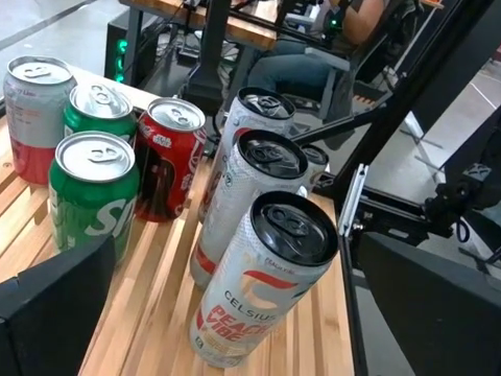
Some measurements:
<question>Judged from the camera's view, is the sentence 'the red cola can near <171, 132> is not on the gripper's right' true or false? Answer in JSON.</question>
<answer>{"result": "true"}</answer>
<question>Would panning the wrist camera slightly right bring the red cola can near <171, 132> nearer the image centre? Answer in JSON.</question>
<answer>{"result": "no"}</answer>
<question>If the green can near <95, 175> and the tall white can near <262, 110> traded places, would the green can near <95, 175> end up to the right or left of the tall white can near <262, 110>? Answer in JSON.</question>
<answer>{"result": "right"}</answer>
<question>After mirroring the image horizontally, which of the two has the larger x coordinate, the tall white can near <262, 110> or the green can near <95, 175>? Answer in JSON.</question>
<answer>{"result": "the green can"}</answer>
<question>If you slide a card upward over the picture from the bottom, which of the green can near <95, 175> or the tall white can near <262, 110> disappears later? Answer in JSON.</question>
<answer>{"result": "the tall white can"}</answer>
